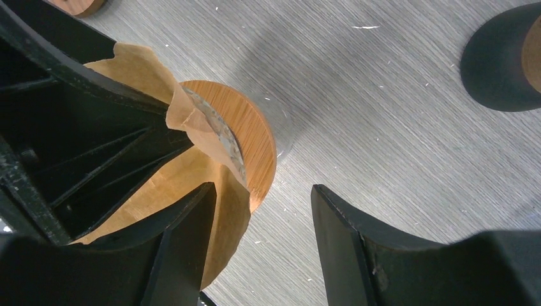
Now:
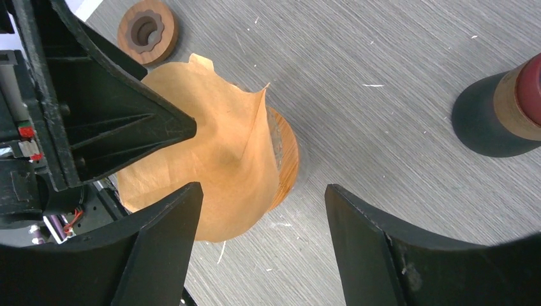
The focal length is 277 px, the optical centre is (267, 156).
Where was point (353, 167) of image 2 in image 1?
[343, 131]
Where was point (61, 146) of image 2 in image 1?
moved
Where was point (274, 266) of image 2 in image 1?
[262, 238]
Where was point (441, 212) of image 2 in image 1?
[440, 175]
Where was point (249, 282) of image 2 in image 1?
[239, 255]
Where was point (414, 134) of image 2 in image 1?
[414, 88]
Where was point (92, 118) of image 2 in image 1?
moved
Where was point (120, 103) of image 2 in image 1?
moved
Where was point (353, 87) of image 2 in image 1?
[340, 31]
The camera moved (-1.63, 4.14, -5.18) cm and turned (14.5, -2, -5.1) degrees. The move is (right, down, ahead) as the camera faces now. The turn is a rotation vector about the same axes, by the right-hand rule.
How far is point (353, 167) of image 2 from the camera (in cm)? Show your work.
In image 1: (343, 131)
Lens distortion: small
Without the rotation = (343, 131) rotated by (-14.5, 2, 5.1) degrees = (353, 209)
Parallax in y = 209 - 167 = 42 px
Pixels from centre = 209 - 156 = 53 px
Depth = (focal length * move down - pixels from centre * move ahead) / parallax = (277 * 4.14 - 53 * (-5.18)) / 42 = (1146.78 - (-274.54)) / 42 = 1421.32 / 42 = 33.8 cm
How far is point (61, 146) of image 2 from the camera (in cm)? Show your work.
In image 1: it moved, so can't triangulate
Estimated depth: about 12.0 cm
